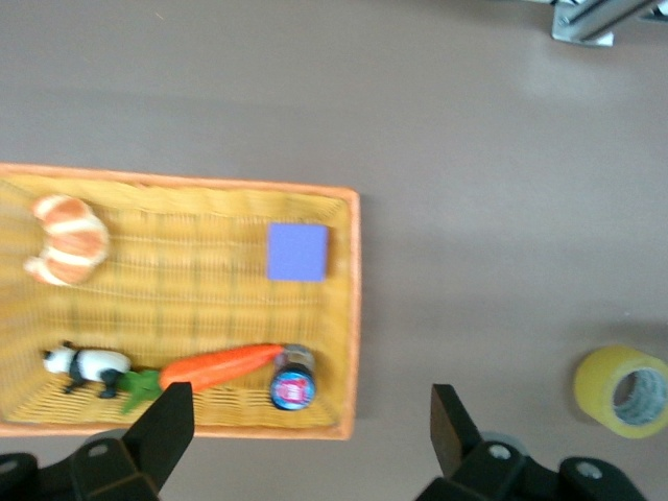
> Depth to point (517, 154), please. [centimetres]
52.3 centimetres.
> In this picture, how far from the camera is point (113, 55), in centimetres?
46.2 centimetres.
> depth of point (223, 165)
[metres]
0.485 metres.
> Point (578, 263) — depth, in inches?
21.4 inches.
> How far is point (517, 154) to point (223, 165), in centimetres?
37.2 centimetres.
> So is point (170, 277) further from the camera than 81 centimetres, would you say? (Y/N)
N.
